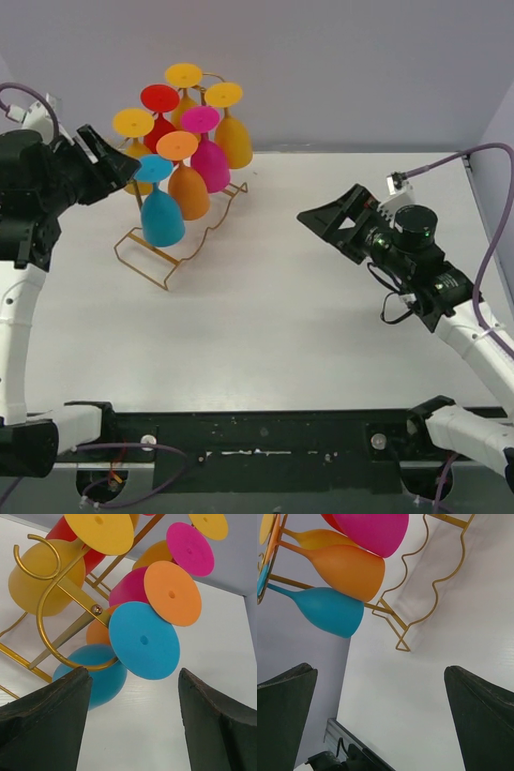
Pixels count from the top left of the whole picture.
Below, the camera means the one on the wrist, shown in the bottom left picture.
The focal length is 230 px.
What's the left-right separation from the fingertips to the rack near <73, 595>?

5.0cm left, approximately.

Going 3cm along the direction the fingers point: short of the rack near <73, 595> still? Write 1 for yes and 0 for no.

1

